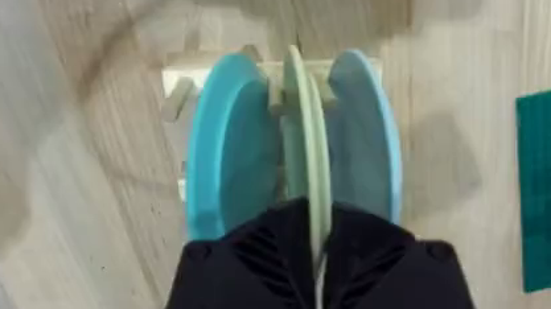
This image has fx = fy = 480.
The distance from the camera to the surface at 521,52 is 11.5 in.
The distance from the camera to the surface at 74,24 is 11.2 in.
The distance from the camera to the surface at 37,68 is 11.5 in.
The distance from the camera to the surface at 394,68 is 11.6 in.
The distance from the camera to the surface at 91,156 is 12.3 in.
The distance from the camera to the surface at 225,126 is 8.1 in.
